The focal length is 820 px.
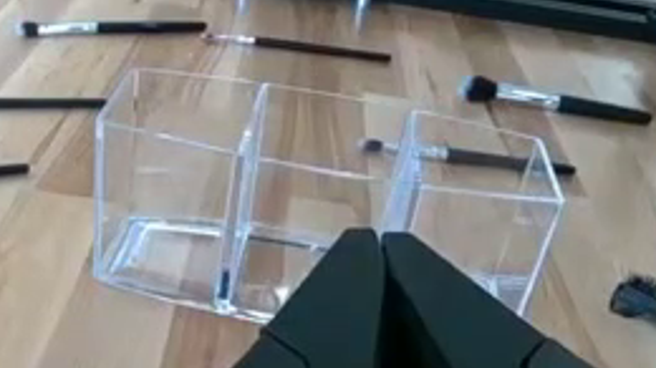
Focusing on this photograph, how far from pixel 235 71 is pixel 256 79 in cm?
1.7

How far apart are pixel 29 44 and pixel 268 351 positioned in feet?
1.719

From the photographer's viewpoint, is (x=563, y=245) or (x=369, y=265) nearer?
(x=369, y=265)

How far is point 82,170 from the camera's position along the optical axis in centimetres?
42.5

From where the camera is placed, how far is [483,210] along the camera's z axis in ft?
1.494

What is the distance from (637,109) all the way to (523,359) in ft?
1.868

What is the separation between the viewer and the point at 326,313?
80 mm

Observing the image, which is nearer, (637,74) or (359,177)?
(359,177)

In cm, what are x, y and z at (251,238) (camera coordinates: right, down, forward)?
(-3.7, 2.6, 39.6)

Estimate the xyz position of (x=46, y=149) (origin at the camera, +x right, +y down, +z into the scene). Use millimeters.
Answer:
(-150, -18, 433)

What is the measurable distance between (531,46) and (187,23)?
29.6 cm

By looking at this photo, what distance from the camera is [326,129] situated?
0.505m

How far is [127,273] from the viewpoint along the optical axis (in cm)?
35.9

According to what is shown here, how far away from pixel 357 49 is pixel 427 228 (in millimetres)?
241

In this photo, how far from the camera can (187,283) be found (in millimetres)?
361

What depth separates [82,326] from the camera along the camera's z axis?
327 mm

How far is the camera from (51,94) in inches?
19.12

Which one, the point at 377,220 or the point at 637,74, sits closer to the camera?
the point at 377,220

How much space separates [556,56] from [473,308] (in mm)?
643

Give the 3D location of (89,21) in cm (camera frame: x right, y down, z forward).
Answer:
(-17.5, -12.0, 59.0)

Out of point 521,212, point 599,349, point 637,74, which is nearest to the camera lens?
point 599,349

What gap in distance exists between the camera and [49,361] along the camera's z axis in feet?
1.013

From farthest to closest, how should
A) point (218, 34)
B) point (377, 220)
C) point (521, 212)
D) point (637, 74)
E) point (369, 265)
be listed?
1. point (637, 74)
2. point (218, 34)
3. point (521, 212)
4. point (377, 220)
5. point (369, 265)
